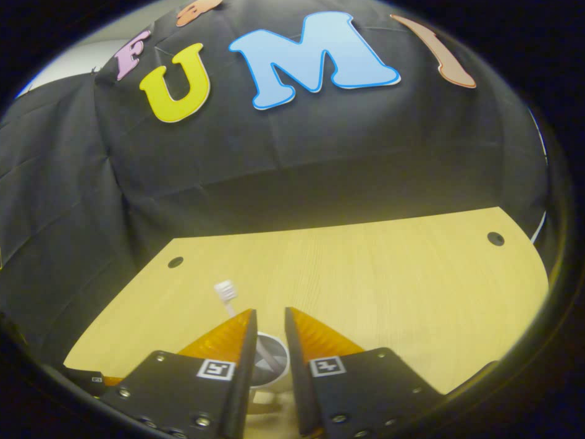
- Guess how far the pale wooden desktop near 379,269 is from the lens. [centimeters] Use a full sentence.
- From the viewpoint of this photo, the pale wooden desktop near 379,269 is 34.8cm away.
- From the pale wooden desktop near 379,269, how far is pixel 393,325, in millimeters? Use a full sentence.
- The direct distance between the pale wooden desktop near 379,269 and pixel 393,325 works out to 136mm.
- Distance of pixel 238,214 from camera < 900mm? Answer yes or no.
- Yes.
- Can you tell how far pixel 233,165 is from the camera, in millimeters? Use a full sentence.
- In camera coordinates, pixel 233,165 has a depth of 523mm.
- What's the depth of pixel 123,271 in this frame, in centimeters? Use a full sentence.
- The range from the camera to pixel 123,271 is 64.4cm.
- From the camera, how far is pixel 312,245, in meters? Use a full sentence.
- The estimated depth of pixel 312,245 from the camera is 0.478m.
